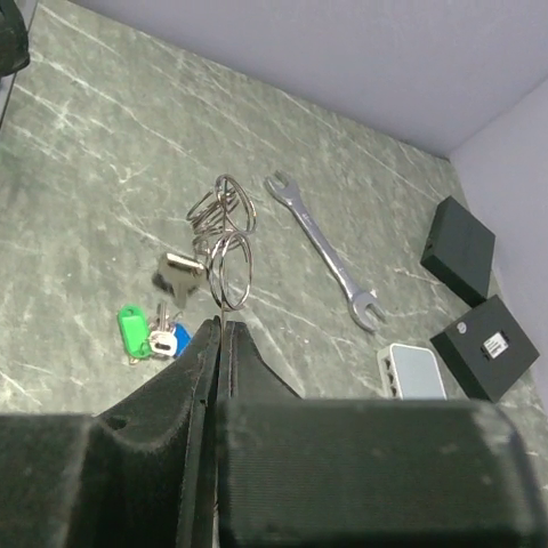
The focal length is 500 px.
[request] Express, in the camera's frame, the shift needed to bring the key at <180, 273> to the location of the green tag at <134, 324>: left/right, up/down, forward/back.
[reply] left 3.5 cm / down 4.4 cm / back 4.1 cm
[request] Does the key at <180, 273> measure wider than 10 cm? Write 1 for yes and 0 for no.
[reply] 0
